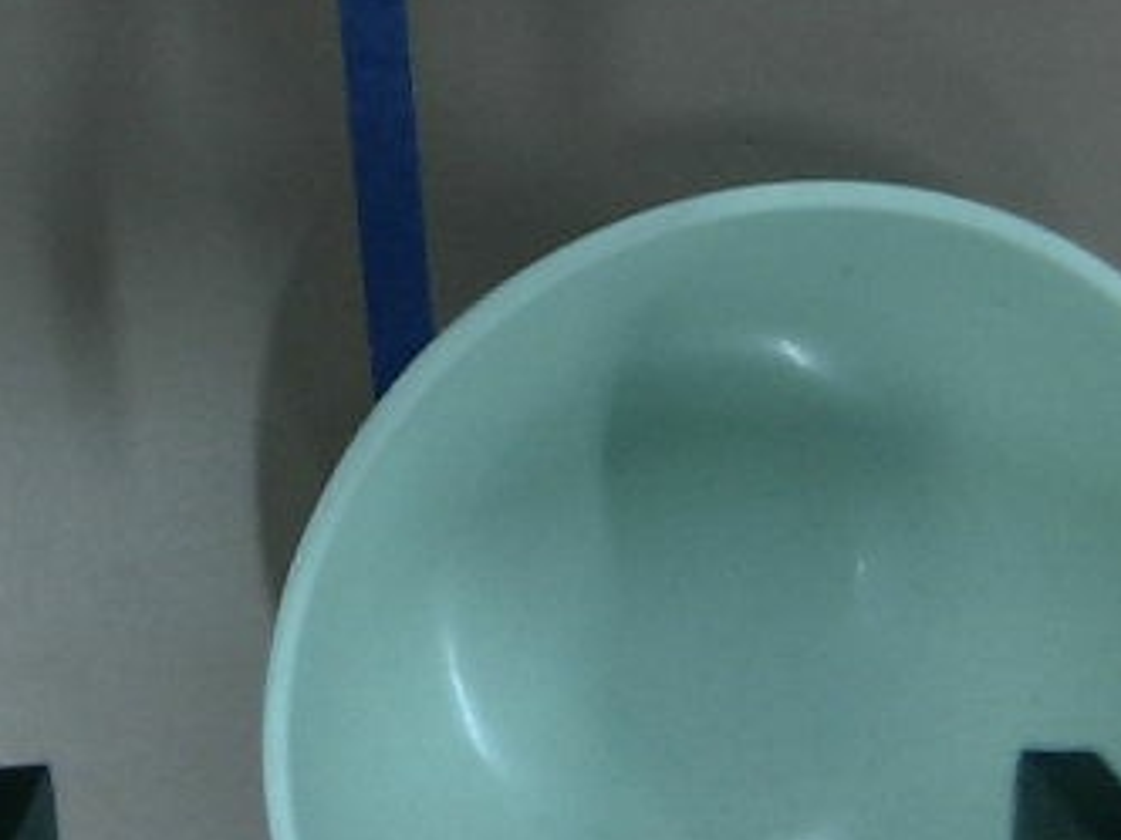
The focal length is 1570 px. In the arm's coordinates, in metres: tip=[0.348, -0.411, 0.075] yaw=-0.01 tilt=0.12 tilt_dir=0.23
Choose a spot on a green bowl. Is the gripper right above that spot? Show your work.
Green bowl: at (812, 497)
Going straight down, the gripper lands at: (435, 582)
Gap right in the image ≈ 0.059 m
Gap up in the image ≈ 0.010 m
Image right, in the arm's axes = (cos(yaw), sin(yaw)) = (cos(-0.01), sin(-0.01)) = (1.000, -0.010)
Image up, in the arm's axes = (-sin(yaw), cos(yaw)) = (0.010, 1.000)
Move = gap right * image right + gap up * image up = 0.059 * (1.000, -0.010) + 0.010 * (0.010, 1.000) = (0.059, 0.009) m
Goal = tip + move = (0.348, -0.411) + (0.059, 0.009) = (0.407, -0.402) m
Length of the move = sqrt(0.059^2 + 0.009^2) = 0.060 m
Lined up (within 0.02 m)? 0.060 >= 0.02, so no
